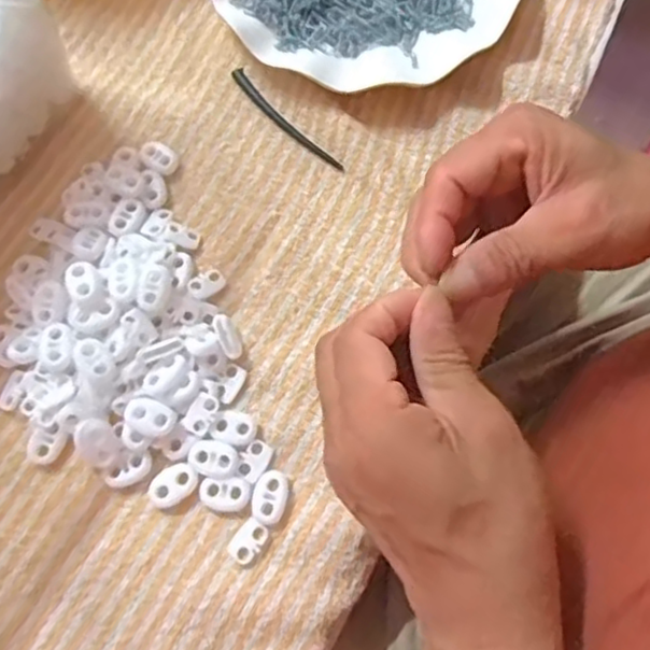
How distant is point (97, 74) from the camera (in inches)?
15.47

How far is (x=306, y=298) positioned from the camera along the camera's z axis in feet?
1.179

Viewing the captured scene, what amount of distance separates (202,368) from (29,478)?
0.090 metres

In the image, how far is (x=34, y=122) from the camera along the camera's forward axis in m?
0.366

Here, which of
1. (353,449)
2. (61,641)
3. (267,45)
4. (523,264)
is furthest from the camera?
(267,45)

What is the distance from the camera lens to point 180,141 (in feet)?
1.248

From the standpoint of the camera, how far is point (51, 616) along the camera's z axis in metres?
0.332

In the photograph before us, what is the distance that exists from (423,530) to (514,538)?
31 millimetres

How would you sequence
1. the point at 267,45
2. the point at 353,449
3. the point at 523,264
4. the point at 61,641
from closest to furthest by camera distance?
the point at 353,449 → the point at 523,264 → the point at 61,641 → the point at 267,45

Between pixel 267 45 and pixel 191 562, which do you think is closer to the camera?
pixel 191 562

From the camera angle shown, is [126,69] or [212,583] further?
[126,69]

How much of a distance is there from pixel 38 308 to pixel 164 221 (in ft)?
0.239

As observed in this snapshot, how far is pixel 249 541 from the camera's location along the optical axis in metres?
0.330

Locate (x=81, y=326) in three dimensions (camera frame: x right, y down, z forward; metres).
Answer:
(-0.114, -0.002, 0.340)

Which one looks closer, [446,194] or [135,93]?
[446,194]

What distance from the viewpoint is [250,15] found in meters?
0.377

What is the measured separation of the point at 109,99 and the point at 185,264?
113 millimetres

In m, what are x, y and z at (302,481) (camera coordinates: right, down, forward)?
(-0.009, 0.070, 0.338)

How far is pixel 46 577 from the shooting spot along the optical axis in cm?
33.6

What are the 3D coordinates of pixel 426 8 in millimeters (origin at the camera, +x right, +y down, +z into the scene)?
(60, -187, 384)

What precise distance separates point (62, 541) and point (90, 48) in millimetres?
264

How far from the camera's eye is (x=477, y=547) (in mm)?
243

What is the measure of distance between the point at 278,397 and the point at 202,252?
0.280 feet
